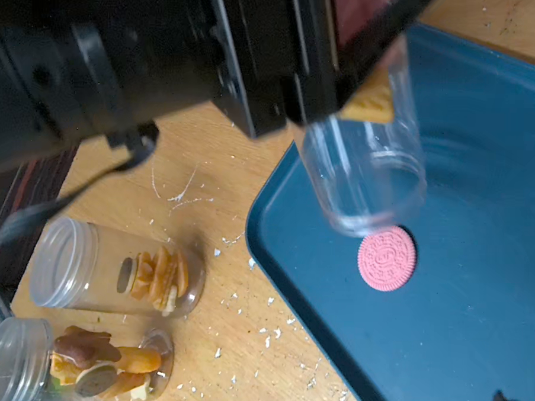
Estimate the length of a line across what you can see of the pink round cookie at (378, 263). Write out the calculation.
True size ≈ 4.2 cm
Opposite edges: (359, 271), (414, 250)
Apparent size = √((414 - 359)² + (271 - 250)²) = 59 px
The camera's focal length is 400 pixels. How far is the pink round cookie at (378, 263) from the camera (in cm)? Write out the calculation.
Distance from the camera = focal length × true size / apparent size = 400 × 4.2 / 59 = 28.5 cm
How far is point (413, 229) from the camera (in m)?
0.269
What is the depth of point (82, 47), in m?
0.121
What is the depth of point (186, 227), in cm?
42.1
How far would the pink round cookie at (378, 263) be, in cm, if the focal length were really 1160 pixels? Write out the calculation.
Distance from the camera = focal length × true size / apparent size = 1160 × 4.2 / 59 = 82.6 cm
